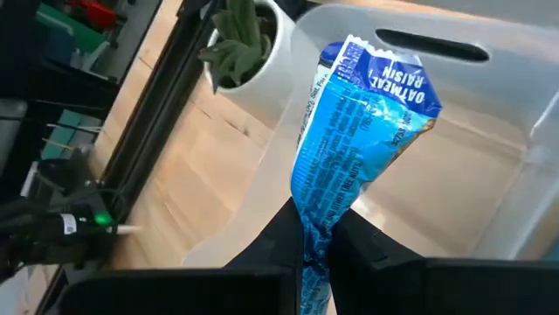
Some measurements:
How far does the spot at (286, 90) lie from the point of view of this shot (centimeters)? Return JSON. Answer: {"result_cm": 20.8}
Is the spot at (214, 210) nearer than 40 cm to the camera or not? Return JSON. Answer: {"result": true}
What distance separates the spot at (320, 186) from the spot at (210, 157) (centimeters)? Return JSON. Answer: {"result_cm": 24.9}
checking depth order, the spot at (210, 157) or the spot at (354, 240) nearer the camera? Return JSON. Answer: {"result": "spot at (354, 240)"}
